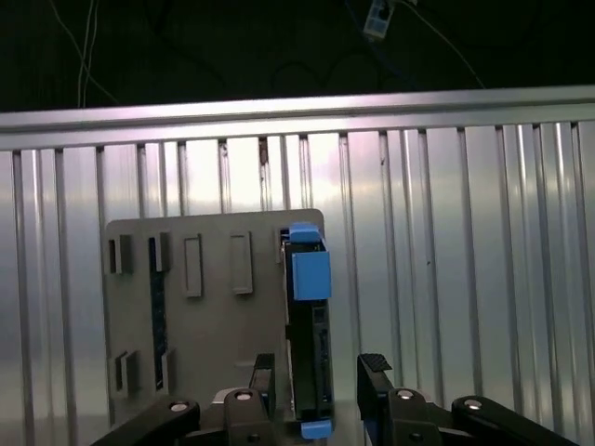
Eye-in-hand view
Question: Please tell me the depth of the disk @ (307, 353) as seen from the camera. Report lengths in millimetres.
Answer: I'd say 205 mm.

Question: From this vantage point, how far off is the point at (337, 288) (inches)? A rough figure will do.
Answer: Somewhere near 14 in.

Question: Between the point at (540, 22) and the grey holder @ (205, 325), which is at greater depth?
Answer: The point at (540, 22) is farther.

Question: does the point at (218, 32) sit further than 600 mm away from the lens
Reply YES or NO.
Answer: YES

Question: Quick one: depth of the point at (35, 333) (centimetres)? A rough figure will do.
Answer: Estimated at 35 cm.

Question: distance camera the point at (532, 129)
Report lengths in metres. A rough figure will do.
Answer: Around 0.37 m.

